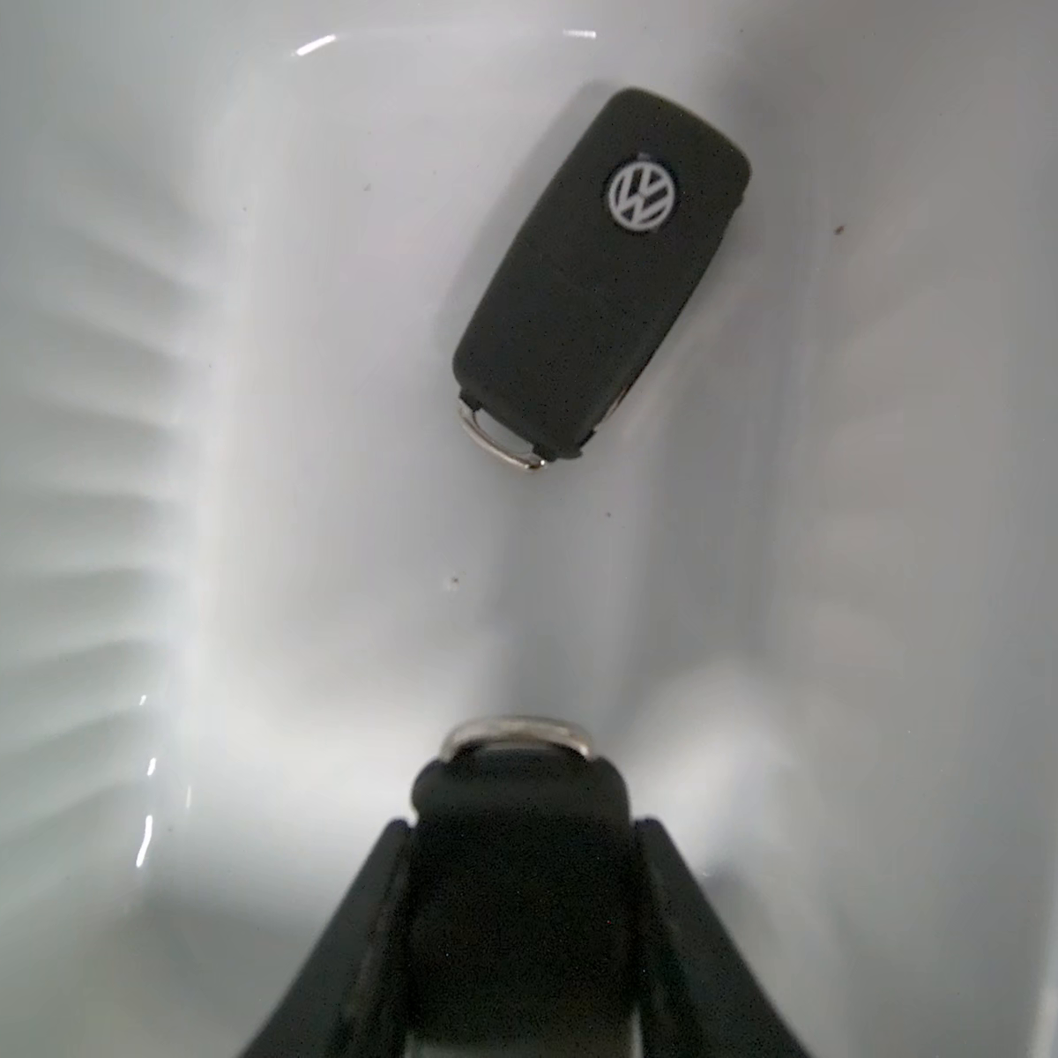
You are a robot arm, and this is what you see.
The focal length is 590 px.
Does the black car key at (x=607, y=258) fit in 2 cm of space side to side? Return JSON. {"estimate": false}
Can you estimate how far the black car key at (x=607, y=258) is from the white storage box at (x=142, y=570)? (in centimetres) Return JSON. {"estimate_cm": 12.0}
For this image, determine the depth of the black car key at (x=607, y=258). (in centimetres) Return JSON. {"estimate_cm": 11.4}
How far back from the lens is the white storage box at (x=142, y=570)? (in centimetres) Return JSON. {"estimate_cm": 13.6}
